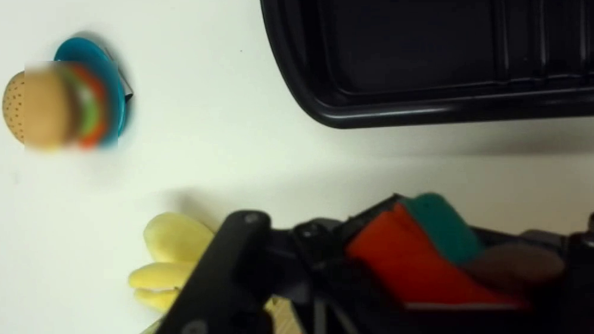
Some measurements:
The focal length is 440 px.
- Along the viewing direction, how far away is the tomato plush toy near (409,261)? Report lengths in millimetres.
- 103 mm, roughly.
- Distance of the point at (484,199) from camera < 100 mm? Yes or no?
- No
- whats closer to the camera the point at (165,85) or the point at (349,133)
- It looks like the point at (349,133) is nearer.
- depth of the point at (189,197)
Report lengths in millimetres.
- Maybe 383 mm.
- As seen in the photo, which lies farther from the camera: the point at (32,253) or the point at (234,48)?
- I'd go with the point at (32,253).
